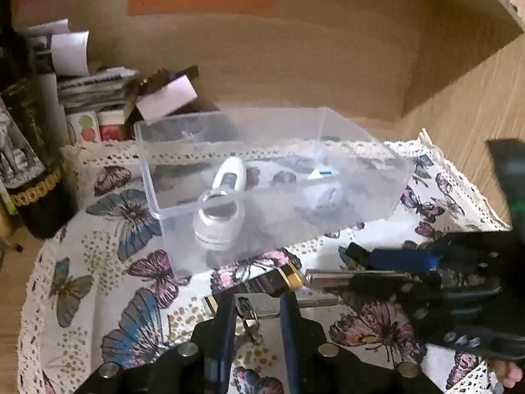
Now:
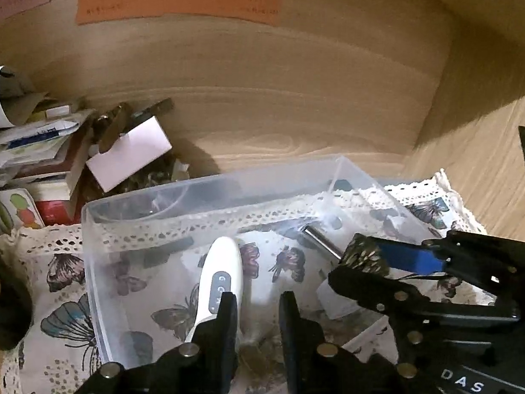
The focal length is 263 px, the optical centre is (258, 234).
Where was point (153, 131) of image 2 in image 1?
[184, 84]
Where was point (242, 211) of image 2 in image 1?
[249, 145]
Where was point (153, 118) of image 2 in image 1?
[185, 76]
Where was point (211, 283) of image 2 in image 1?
[221, 181]
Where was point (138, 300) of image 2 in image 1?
[166, 195]
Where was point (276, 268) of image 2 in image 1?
[273, 182]
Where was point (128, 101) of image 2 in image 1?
[165, 68]
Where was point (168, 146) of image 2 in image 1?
[195, 95]
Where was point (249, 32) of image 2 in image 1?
[252, 21]
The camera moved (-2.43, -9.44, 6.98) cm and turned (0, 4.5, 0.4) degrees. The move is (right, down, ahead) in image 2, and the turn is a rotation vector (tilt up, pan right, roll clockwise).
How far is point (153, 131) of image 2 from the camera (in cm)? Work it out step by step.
Same point in image 1: (184, 84)
Lens distortion: too large to triangulate
Depth ≈ 19.5 cm
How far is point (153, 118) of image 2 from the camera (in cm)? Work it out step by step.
Same point in image 1: (185, 76)
Lens distortion: too large to triangulate
Depth ≈ 19.0 cm
